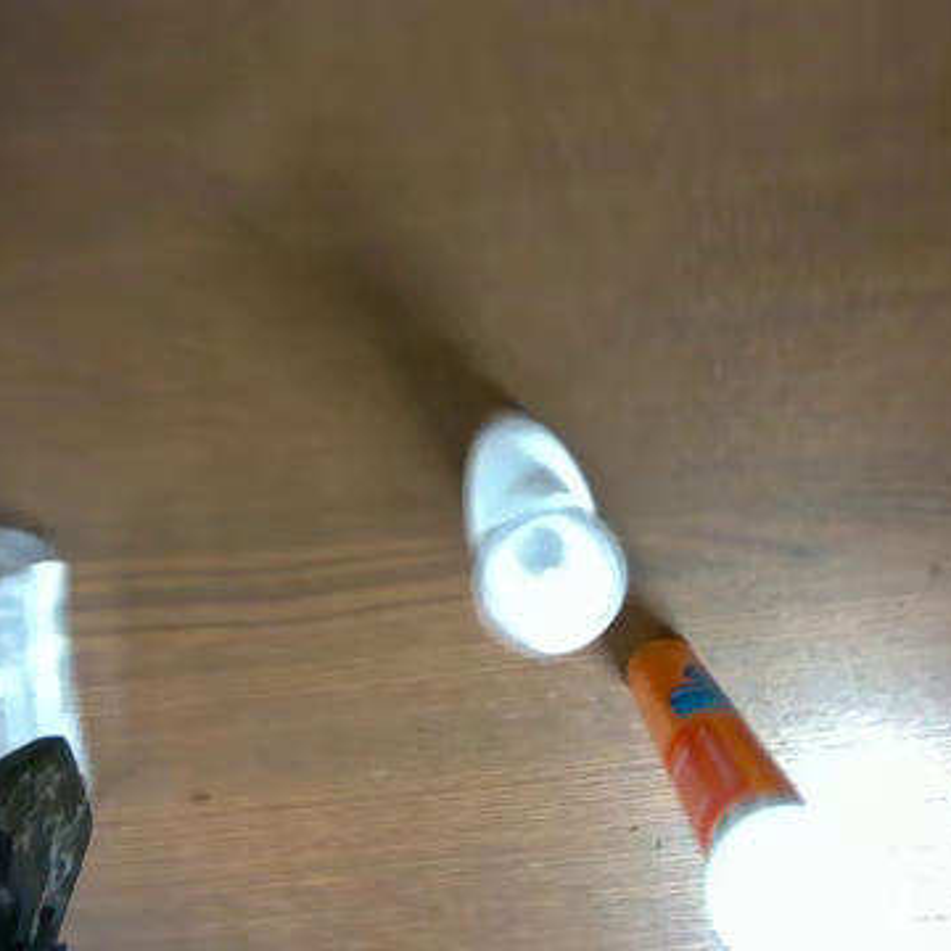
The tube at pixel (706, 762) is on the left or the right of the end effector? right
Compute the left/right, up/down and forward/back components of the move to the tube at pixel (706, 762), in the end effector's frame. 54 mm right / 89 mm down / 99 mm forward
